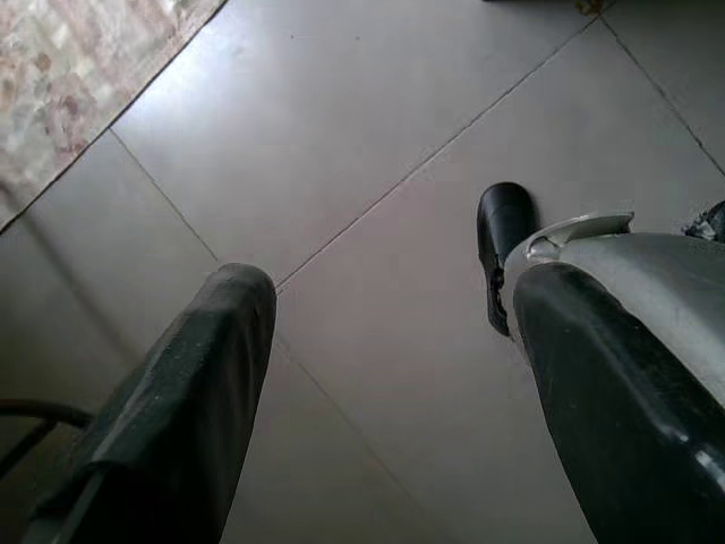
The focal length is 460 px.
Depth reading at point [406, 321], in centimeters? Number only. -> 64.9
Now determine: point [195, 308] or point [594, 235], which is farther from the camera? -> point [594, 235]
Tell me which of point [126, 345] and point [421, 130] is more distant from the lens. -> point [126, 345]
